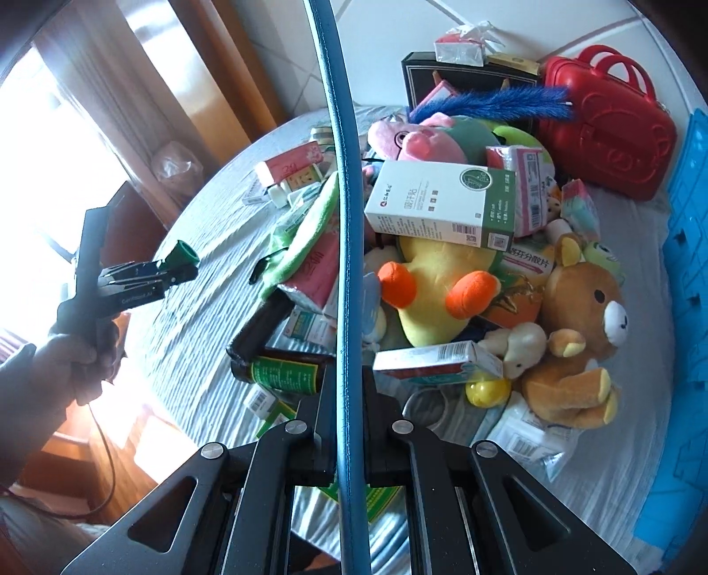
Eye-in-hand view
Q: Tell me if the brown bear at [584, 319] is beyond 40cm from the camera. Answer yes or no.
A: no
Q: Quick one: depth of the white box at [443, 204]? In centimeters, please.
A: about 22cm
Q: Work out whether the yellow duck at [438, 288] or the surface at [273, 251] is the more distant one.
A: the surface at [273, 251]
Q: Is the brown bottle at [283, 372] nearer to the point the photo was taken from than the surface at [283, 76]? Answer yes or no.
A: yes
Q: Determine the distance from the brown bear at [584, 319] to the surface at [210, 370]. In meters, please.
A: about 0.49m
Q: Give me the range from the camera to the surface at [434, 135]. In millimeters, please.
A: about 279mm
